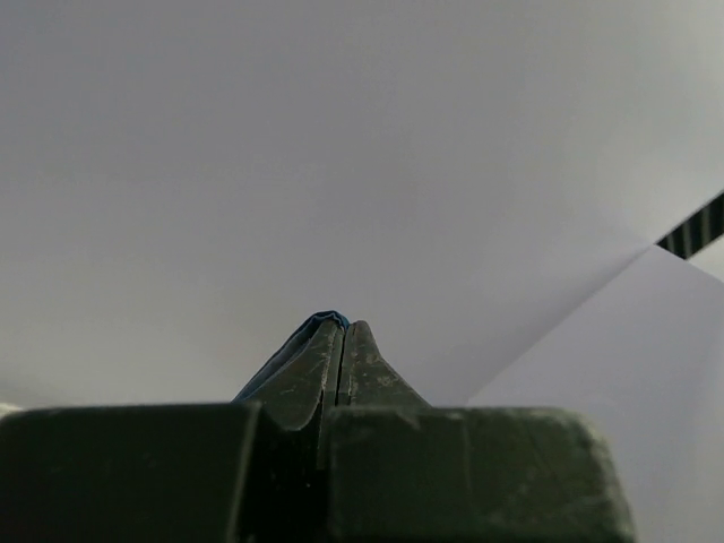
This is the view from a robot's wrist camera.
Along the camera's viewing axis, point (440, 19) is 51.1 cm out.
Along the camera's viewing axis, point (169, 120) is 46.6 cm out.
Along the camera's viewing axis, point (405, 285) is 74.4 cm out.
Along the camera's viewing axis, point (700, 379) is 78.0 cm out.
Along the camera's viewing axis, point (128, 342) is 60.5 cm out.
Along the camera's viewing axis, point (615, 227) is 87.9 cm out.
